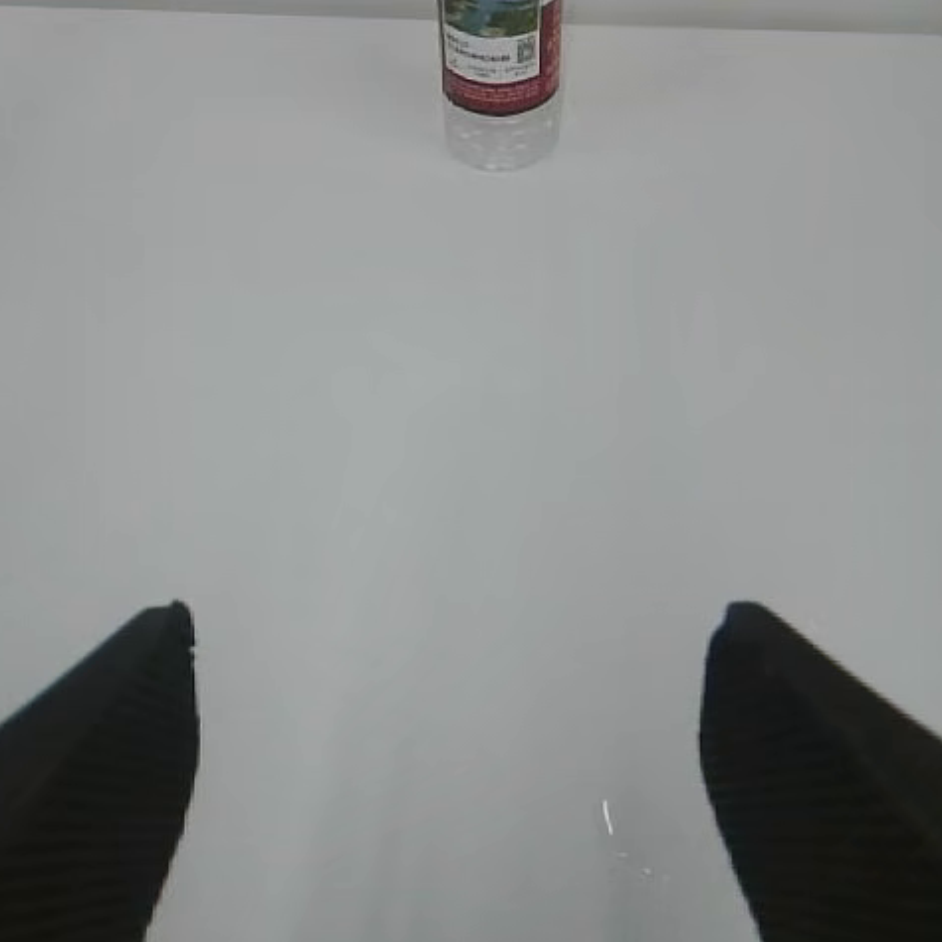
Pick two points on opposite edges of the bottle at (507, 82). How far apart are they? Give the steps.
Actual size: about 5.9 cm
Edges: (443, 82), (558, 82)
Size in the image = 558 - 443 = 115 px
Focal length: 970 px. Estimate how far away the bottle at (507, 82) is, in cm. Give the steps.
Distance = focal length * actual size / size in the image = 970 * 5.9 / 115 = 49.8 cm
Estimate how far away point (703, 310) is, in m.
0.46
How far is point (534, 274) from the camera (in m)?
0.48
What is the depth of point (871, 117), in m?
0.54
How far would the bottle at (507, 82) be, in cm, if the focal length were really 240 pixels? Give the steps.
Distance = focal length * actual size / size in the image = 240 * 5.9 / 115 = 12.3 cm
